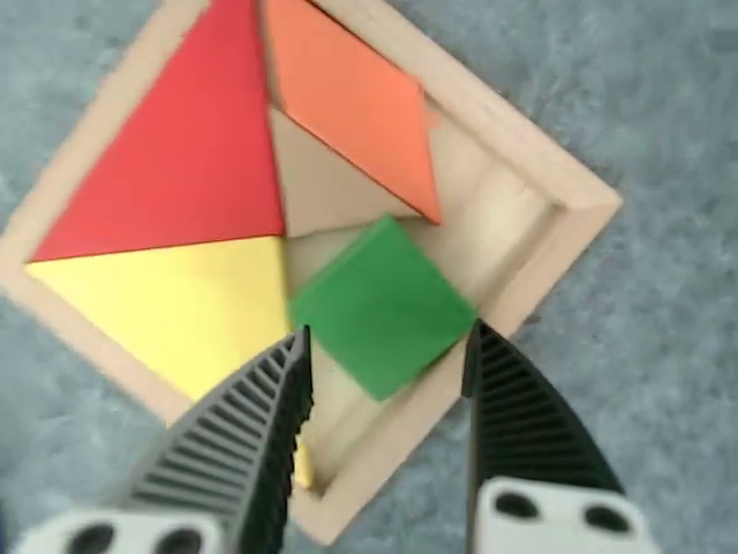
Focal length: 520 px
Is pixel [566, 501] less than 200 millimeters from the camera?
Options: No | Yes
Yes
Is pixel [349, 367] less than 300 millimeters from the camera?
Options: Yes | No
Yes
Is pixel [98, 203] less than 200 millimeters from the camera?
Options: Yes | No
Yes
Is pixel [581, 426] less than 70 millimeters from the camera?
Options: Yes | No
No
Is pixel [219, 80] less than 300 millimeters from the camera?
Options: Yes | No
Yes
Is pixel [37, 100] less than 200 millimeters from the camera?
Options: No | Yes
Yes
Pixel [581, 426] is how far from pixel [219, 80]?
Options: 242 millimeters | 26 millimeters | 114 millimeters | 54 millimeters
114 millimeters
